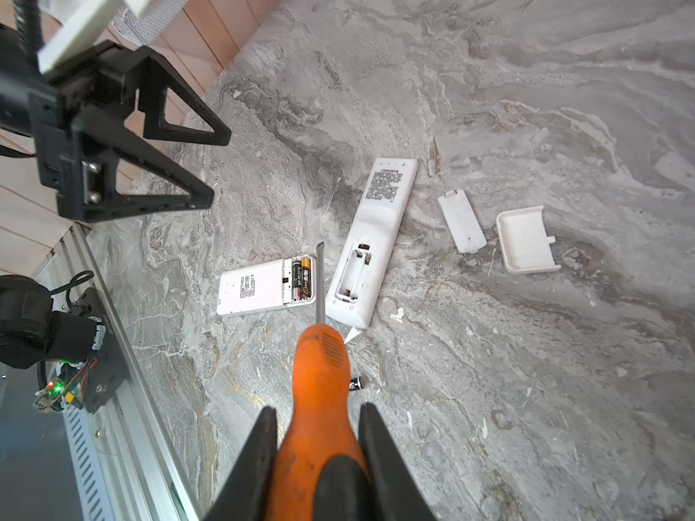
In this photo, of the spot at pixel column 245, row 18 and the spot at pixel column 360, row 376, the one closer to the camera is the spot at pixel column 360, row 376.
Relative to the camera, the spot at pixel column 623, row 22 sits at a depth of thirty-three centimetres.
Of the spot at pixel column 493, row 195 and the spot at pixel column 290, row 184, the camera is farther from the spot at pixel column 290, row 184.
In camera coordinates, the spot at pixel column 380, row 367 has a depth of twenty-eight centimetres.
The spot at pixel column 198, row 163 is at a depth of forty-nine centimetres.
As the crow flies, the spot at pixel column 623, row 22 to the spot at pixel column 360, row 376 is forty-two centimetres.
